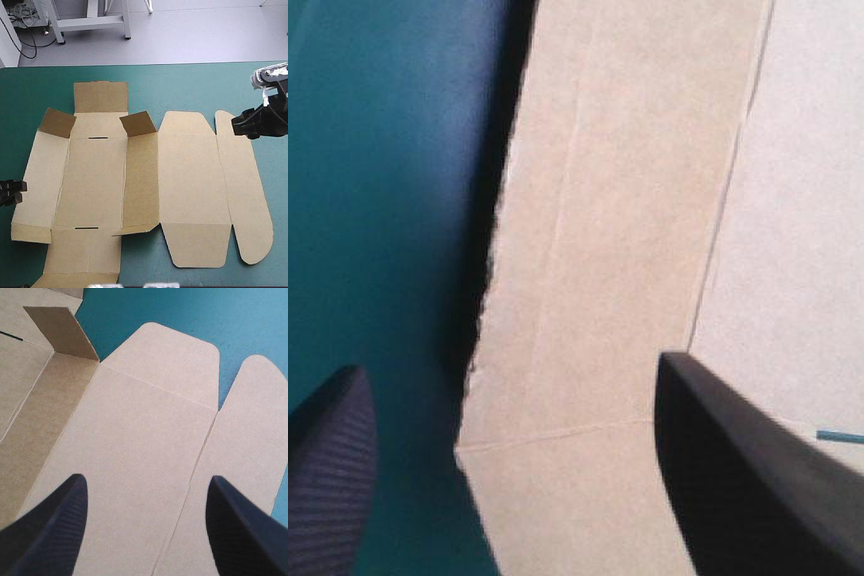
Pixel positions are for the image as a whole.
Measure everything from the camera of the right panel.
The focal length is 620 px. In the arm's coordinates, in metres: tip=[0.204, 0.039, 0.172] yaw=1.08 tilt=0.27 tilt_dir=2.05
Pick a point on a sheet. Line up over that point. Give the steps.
Sheet: pixel (613, 222)
Going straight down, the gripper lands at: (465, 292)
Error right in the picture ≈ 0.054 m
Error up in the picture ≈ 0.023 m
Picture right, in the arm's axes = (cos(yaw), sin(yaw)) = (cos(1.08), sin(1.08)) = (0.471, 0.882)
Picture up, in the arm's axes = (-sin(yaw), cos(yaw)) = (-0.882, 0.471)
Move = error right × picture right + error up × picture up = 0.054 × (0.471, 0.882) + 0.023 × (-0.882, 0.471) = (0.005, 0.058) m
Target = tip + move = (0.204, 0.039) + (0.005, 0.058) = (0.209, 0.097) m
Distance to move = √(0.005² + 0.058²) = 0.058 m
Lined up before moving (within 0.02 m)? 0.058 ≥ 0.02, so no
